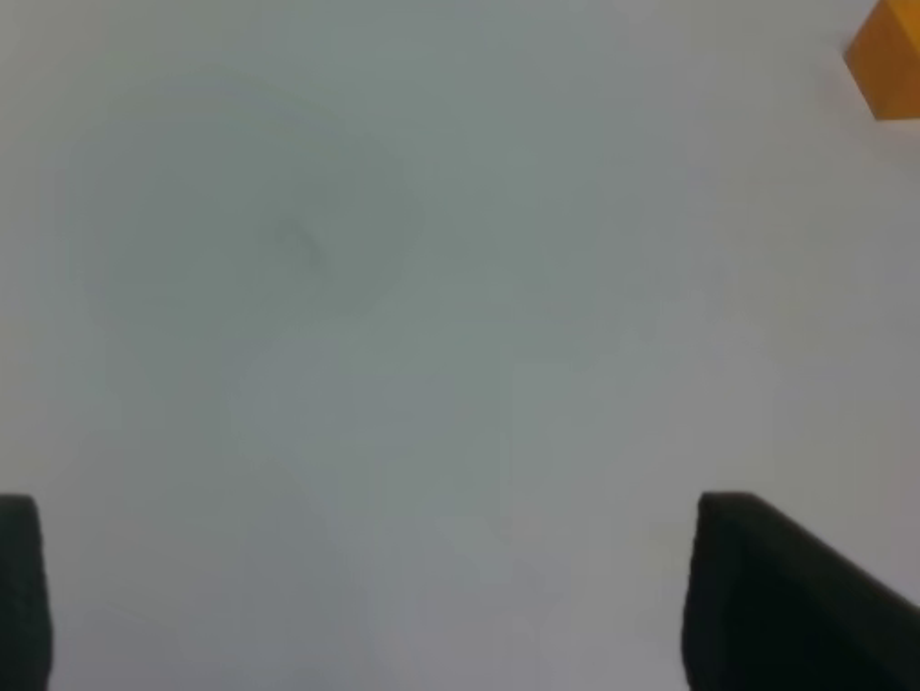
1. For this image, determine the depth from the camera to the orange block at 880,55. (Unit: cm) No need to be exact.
47
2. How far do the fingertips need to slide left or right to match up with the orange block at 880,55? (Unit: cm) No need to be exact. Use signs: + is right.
22
